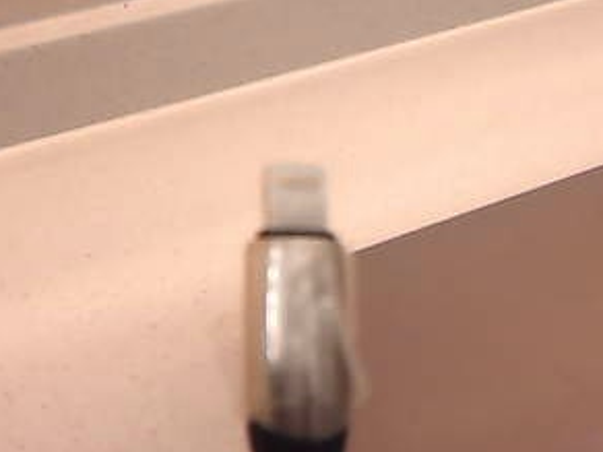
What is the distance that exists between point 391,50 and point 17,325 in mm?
236

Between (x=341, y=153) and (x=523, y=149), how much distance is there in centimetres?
8.2

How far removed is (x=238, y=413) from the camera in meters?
0.32

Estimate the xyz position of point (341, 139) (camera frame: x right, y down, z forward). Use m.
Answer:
(0.018, -0.040, 0.431)

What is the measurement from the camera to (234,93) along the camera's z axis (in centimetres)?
47.1

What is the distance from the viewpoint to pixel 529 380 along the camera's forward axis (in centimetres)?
28.2

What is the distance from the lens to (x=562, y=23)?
494mm

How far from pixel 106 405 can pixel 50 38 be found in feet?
0.60

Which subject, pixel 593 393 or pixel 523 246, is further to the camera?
pixel 523 246

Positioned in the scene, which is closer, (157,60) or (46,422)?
(46,422)

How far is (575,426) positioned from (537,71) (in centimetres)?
23.7

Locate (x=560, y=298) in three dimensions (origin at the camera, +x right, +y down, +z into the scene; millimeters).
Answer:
(86, 24, 308)

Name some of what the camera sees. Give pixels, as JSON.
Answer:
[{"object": "charging cable", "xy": [302, 349]}]

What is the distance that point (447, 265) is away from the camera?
32.6 centimetres

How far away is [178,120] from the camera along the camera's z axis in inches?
18.01

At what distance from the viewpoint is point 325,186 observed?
15.73 inches

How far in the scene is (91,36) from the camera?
0.43m

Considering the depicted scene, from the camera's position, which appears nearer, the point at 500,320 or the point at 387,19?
the point at 500,320
